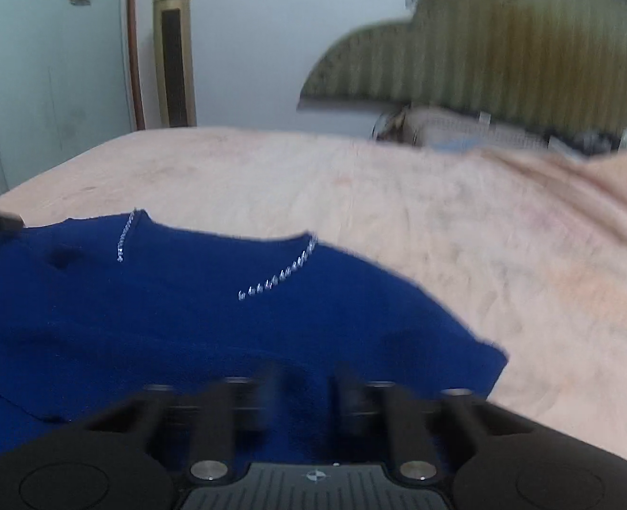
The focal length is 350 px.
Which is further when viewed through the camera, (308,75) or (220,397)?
(308,75)

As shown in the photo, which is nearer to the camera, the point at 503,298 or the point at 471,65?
the point at 503,298

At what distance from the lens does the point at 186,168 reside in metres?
0.46

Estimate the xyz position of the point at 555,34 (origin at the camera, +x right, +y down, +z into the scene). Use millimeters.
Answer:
(901, -858, 916)

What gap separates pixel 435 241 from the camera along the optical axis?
11.84 inches

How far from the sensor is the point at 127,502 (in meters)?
0.04

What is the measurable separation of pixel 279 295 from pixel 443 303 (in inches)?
4.38

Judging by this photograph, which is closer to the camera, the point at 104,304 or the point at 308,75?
the point at 104,304

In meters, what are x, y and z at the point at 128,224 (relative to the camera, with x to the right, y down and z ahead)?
(-0.178, -0.032, 0.311)

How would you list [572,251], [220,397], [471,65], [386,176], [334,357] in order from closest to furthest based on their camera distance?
[220,397]
[334,357]
[572,251]
[386,176]
[471,65]

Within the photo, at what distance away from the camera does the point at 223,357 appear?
6.28 inches

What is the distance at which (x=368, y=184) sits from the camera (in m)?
0.41

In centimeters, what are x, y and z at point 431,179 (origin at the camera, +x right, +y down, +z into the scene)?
(15.0, -9.9, 43.2)

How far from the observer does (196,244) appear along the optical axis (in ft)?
0.94

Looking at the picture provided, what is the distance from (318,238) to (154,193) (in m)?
0.22

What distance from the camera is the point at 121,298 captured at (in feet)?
0.72

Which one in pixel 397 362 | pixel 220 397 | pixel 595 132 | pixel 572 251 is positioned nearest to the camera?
pixel 220 397

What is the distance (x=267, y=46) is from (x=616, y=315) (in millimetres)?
1343

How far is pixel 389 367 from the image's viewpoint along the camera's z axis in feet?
0.52

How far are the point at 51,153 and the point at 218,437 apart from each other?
123.1cm

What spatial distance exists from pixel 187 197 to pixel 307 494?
1.209ft

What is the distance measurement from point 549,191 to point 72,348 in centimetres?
53.8

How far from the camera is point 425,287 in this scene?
9.68 inches
